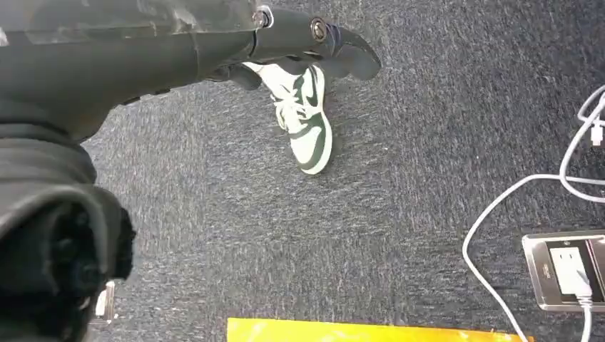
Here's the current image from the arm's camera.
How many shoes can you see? I can see one shoe.
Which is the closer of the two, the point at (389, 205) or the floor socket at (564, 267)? The floor socket at (564, 267) is closer.
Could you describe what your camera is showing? I see a black robotic hand above a dark grey carpet, with a green and white shoe near the fingers, a white cable plugged into a floor socket on the right, and a yellow-orange strip at the bottom.
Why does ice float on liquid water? Ice floats because it is less dense than liquid water.
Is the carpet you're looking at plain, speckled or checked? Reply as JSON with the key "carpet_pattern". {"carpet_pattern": "speckled"}
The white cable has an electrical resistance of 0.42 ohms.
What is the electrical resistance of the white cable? 0.42 ohms
